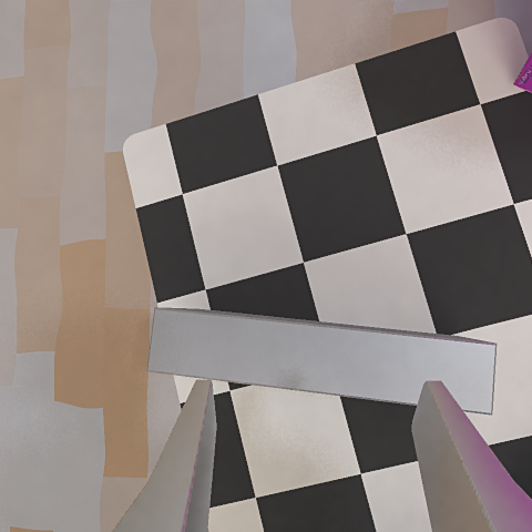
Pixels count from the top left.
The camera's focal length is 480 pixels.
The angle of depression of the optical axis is 79 deg.
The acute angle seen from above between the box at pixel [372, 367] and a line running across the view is 6 deg.
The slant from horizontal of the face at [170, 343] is 0 deg.
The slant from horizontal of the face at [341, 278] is 0 deg.
